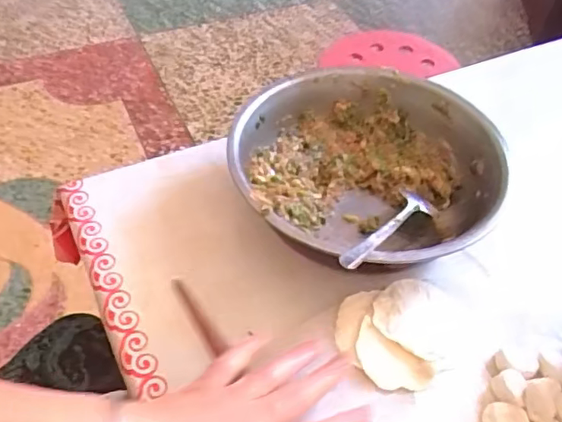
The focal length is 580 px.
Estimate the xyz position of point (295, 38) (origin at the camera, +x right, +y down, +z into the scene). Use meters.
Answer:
(0.046, -0.562, 1.879)

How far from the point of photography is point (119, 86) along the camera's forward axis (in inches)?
65.61

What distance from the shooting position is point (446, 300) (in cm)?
47.9

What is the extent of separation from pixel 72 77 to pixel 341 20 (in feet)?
3.039

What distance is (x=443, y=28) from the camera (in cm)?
193.6

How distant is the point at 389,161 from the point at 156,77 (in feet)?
4.183

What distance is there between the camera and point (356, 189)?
0.579 m

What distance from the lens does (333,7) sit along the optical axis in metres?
2.064

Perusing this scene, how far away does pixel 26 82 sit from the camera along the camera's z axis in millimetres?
1651

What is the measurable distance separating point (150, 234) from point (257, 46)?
1.422 m

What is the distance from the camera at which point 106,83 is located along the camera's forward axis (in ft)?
5.523

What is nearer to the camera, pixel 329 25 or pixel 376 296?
pixel 376 296

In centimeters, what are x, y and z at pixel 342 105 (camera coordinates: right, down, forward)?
(6.5, -11.1, 60.6)

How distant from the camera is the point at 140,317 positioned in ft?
1.544

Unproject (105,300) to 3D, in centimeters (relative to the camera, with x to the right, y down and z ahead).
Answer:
(-14.6, 7.5, 48.0)

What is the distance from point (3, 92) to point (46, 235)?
56.3 cm

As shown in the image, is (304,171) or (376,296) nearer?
(376,296)

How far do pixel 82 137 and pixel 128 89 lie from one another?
0.763 ft

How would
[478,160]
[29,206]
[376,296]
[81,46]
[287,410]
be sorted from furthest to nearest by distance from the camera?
[81,46], [29,206], [478,160], [376,296], [287,410]

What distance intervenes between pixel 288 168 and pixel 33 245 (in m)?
0.894

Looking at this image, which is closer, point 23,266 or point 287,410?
point 287,410

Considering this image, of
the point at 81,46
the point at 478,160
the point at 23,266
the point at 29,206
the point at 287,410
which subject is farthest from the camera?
the point at 81,46

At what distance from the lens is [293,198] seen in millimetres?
518
